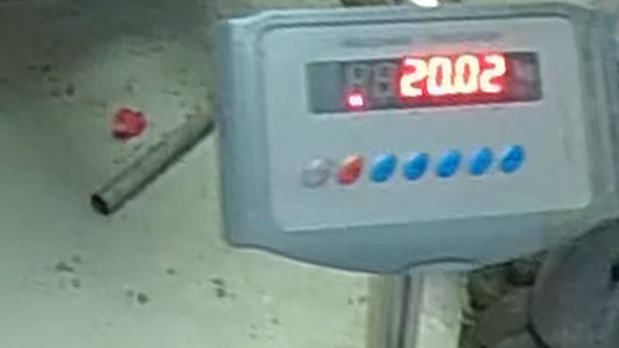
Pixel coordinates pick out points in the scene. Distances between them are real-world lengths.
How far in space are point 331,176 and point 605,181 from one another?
0.171 m

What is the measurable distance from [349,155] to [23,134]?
49.23 inches

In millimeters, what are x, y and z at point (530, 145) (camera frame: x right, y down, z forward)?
(135, -18, 763)

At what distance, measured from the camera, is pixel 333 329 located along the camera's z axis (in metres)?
1.660

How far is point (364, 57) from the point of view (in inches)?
29.55

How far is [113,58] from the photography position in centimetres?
202.3

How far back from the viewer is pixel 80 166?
185.9cm

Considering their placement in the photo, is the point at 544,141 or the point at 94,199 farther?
the point at 94,199

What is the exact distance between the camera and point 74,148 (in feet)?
6.233

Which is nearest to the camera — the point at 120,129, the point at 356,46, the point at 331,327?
the point at 356,46

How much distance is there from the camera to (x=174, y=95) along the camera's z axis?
1.930 metres

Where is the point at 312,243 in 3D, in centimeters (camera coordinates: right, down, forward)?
(0.2, 4.1, 74.5)

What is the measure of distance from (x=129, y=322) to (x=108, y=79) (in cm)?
48.1

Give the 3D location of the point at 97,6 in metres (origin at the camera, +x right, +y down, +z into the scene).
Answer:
(-0.347, -0.277, 2.102)

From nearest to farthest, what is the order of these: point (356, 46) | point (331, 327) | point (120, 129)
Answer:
point (356, 46) < point (331, 327) < point (120, 129)

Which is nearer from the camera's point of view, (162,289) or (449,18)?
(449,18)

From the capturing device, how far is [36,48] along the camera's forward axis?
6.724ft

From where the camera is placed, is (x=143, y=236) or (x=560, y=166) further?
(x=143, y=236)

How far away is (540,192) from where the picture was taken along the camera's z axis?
75.7cm

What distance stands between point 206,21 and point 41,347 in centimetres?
64.5

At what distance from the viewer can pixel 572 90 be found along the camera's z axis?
769mm

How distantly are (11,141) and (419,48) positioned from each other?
1.250 m

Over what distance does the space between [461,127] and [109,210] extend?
1.078 m
